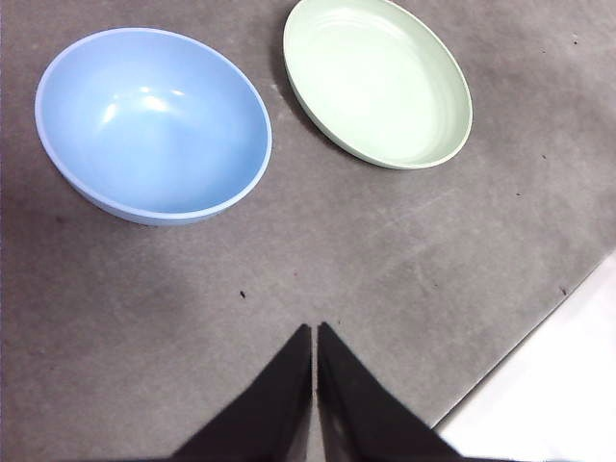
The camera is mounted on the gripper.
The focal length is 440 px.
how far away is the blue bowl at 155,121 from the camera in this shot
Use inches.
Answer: 12.4
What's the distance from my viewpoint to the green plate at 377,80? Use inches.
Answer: 17.2
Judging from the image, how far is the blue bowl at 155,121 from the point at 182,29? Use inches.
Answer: 4.1
